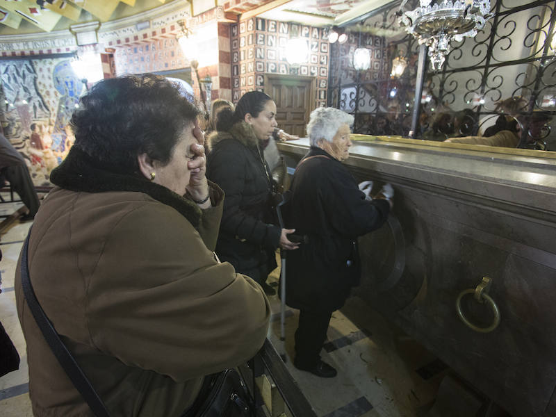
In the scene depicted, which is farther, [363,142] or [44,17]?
[44,17]

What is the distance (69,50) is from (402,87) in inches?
352

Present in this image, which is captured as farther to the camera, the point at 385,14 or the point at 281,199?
the point at 385,14

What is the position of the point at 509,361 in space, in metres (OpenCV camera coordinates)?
(1.22, 0.81, 1.53)

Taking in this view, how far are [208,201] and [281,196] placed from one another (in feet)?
3.83

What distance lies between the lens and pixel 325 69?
658 centimetres

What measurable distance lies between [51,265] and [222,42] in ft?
20.5

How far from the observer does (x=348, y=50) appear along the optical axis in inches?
250

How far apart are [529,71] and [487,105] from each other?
89 centimetres

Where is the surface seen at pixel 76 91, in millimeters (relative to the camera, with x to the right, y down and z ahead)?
(-5928, -3435, 8250)

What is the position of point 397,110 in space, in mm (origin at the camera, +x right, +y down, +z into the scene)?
(2507, -2054, 6038)

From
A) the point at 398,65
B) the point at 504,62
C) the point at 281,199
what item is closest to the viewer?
the point at 281,199

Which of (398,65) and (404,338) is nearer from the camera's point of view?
(404,338)

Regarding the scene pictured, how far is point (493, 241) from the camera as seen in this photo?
1529mm

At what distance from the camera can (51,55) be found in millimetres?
8044

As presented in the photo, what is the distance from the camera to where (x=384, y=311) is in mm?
2473

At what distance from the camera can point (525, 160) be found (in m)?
1.89

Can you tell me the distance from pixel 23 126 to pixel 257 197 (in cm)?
1033

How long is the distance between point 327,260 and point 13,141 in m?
11.2

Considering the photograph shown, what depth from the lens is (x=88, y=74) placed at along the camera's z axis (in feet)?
26.0

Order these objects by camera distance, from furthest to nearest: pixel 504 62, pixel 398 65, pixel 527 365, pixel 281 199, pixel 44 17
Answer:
1. pixel 44 17
2. pixel 398 65
3. pixel 504 62
4. pixel 281 199
5. pixel 527 365

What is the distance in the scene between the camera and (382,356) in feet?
8.44

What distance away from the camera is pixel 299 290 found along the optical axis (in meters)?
2.17
